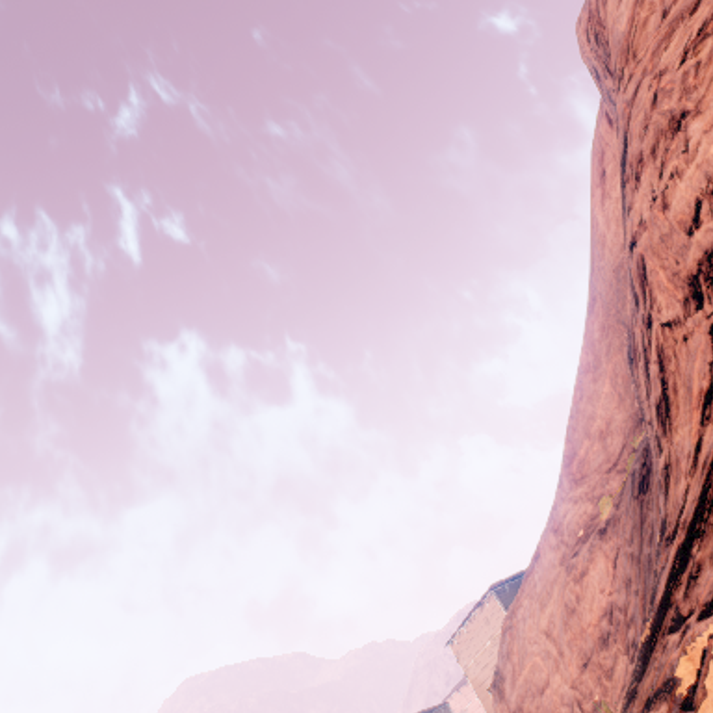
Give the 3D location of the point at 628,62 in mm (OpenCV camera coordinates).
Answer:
(3182, -3446, 6458)

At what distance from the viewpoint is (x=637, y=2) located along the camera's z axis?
21.5ft

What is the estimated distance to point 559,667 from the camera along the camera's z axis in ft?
56.1

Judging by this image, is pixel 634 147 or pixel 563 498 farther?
pixel 563 498

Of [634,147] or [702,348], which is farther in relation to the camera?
[634,147]

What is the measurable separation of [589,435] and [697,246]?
15726mm

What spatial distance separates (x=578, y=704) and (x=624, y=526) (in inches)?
193

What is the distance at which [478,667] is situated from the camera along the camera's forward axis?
4590 cm

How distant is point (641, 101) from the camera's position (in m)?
5.64

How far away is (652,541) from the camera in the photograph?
1073 cm

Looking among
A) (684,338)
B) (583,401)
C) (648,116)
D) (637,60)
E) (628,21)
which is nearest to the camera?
(684,338)

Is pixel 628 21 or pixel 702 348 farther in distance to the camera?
pixel 628 21

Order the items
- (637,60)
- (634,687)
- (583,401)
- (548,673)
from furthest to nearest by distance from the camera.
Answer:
1. (583,401)
2. (548,673)
3. (637,60)
4. (634,687)

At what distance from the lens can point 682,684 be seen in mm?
3091

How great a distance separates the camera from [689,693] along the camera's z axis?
2920mm

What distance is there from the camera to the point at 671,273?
16.2 ft

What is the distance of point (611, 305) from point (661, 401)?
1278cm

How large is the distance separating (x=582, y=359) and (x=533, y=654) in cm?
916

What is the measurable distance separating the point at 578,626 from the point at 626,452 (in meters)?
4.68

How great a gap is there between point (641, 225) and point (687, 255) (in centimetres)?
96

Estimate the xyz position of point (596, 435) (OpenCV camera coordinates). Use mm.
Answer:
(7556, 2282, 18679)

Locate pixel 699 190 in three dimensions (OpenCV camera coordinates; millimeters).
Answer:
(2695, -1326, 4454)

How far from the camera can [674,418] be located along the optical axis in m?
5.06
